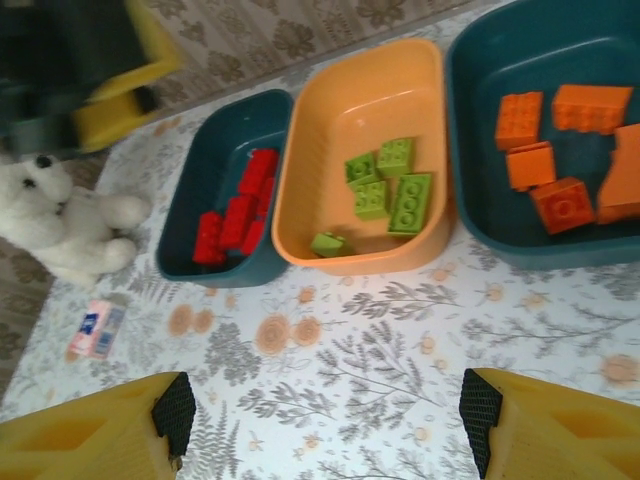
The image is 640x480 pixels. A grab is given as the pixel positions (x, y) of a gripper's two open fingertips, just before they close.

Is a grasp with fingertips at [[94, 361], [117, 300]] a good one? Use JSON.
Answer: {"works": true}

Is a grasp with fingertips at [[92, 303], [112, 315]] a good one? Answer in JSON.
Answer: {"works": false, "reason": "finger_hits_object"}

